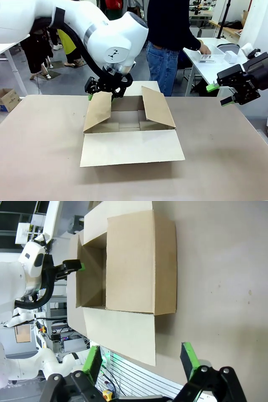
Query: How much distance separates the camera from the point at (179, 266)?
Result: Close to 38.8 centimeters.
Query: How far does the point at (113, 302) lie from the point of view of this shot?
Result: It's about 36.2 centimeters away.
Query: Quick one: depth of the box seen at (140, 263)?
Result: Depth: 32.8 centimeters.
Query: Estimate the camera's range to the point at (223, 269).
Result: 30.6 centimeters.
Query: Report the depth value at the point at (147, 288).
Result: 32.7 centimeters.
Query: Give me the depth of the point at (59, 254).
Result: That's 345.0 centimeters.
